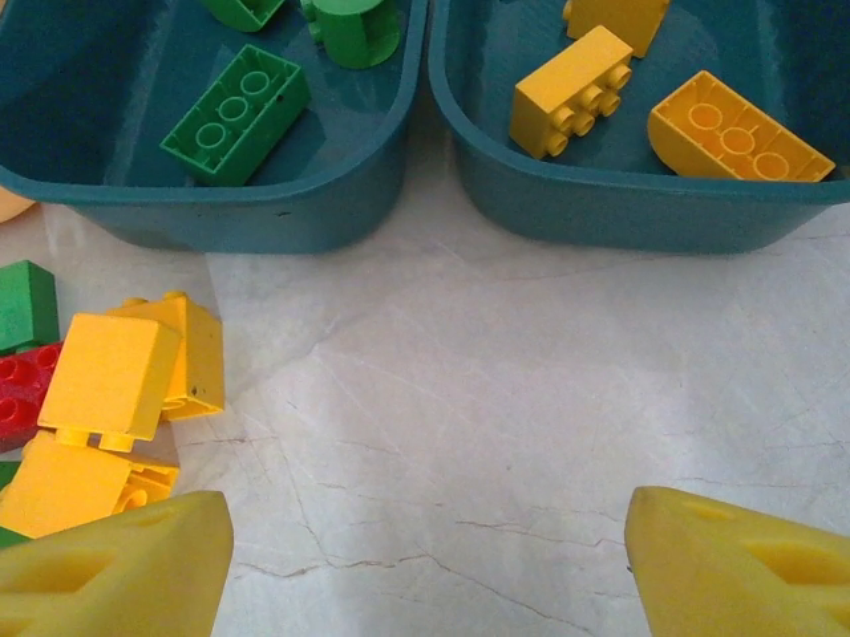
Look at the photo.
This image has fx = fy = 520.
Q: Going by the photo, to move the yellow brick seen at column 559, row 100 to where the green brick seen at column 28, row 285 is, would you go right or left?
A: Left.
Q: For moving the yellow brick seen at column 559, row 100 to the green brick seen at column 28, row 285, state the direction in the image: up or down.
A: Down.
